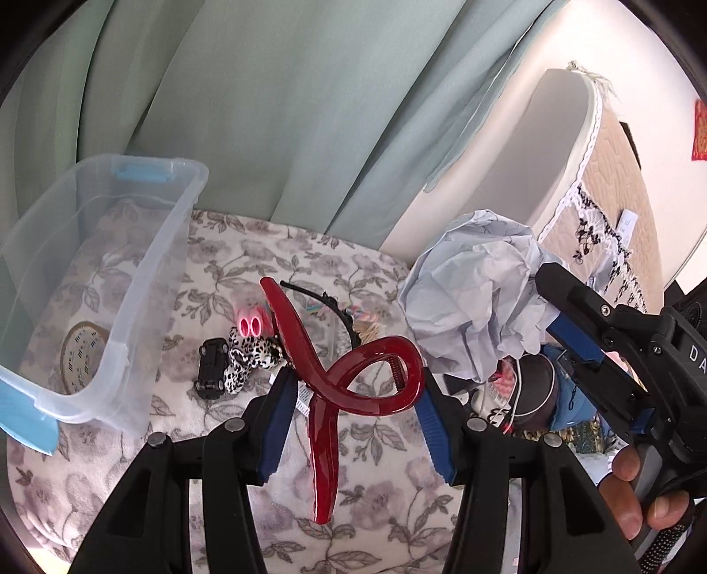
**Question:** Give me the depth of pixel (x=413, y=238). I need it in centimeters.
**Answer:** 58.3 centimeters.

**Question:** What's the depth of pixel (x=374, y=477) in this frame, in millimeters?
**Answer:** 280 millimeters.

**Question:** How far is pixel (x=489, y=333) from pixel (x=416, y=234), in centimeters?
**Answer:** 49.1 centimeters.

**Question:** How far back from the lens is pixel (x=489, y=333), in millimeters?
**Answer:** 119 millimeters.

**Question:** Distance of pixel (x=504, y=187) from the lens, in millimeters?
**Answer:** 382 millimeters.

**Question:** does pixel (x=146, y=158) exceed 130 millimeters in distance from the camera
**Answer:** Yes.

